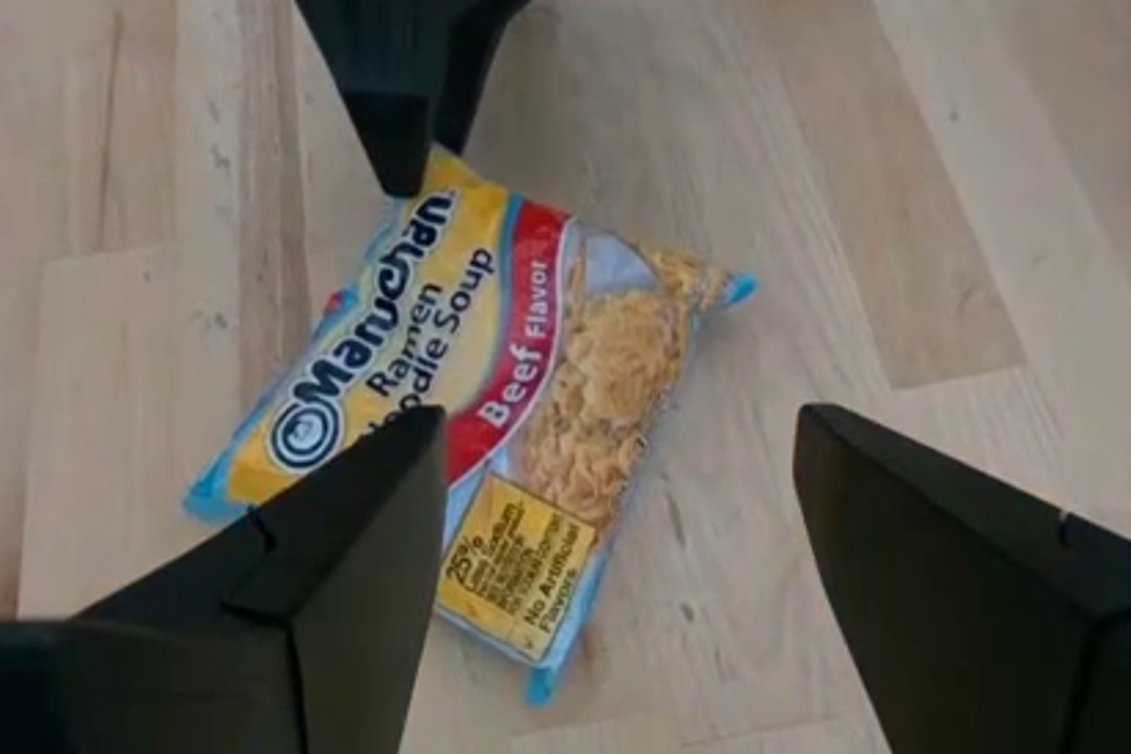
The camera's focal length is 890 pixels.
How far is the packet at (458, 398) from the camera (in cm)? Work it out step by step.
True size ≈ 10.4 cm
Opposite edges: (317, 328), (632, 485)
Apparent size = √((632 - 317)² + (485 - 328)²) = 352 px
Depth = focal length × true size / apparent size = 890 × 10.4 / 352 = 26.3 cm
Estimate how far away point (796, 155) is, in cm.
32.8
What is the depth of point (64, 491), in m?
0.280
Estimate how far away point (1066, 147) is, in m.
0.329
